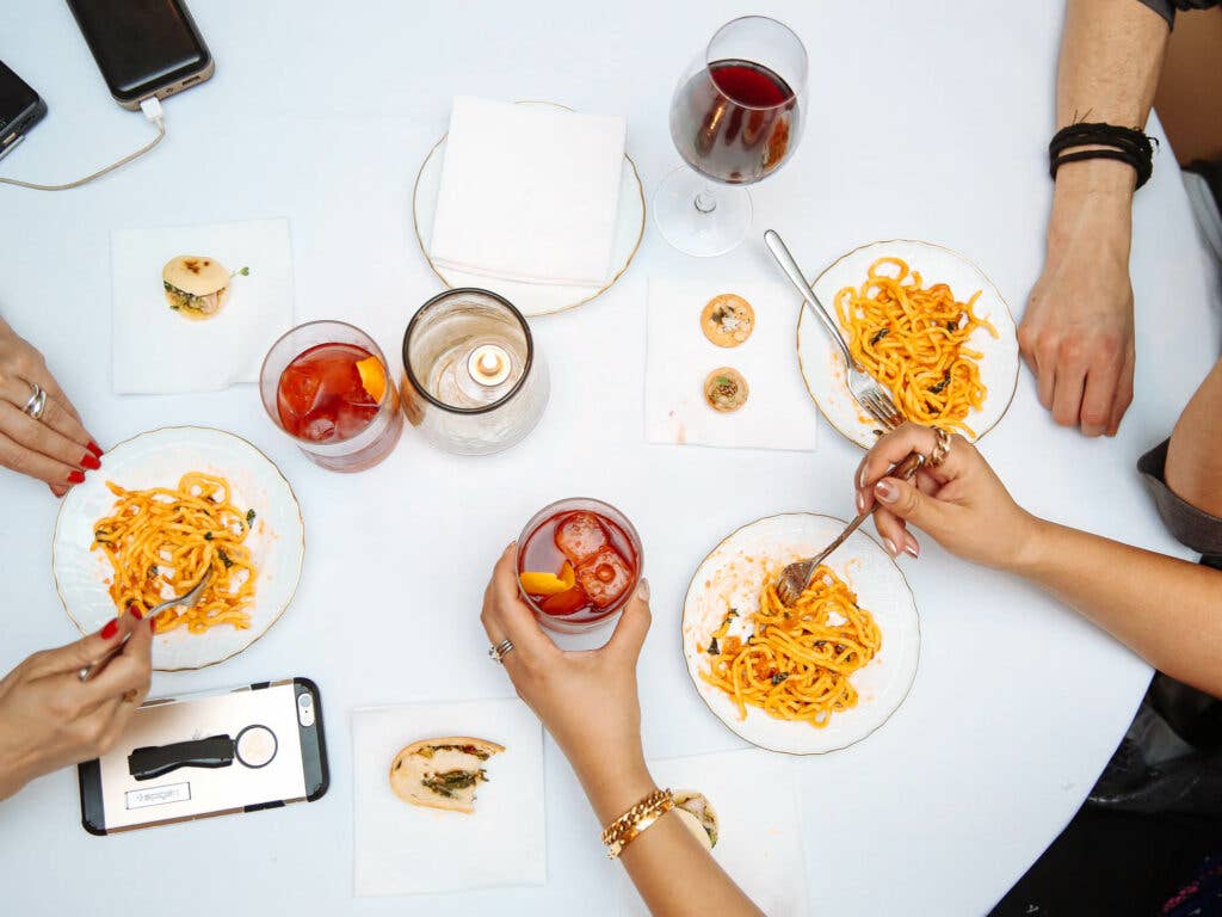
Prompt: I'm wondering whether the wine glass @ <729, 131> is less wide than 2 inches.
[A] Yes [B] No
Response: [B]

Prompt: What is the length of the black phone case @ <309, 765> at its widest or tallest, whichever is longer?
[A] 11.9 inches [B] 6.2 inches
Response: [B]

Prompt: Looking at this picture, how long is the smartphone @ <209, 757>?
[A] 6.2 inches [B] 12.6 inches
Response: [A]

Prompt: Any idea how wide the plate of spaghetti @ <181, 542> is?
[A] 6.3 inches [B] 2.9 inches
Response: [A]

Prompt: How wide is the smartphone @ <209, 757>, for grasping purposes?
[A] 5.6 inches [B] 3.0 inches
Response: [B]

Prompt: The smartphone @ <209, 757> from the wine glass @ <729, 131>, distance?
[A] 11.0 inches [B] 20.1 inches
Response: [B]

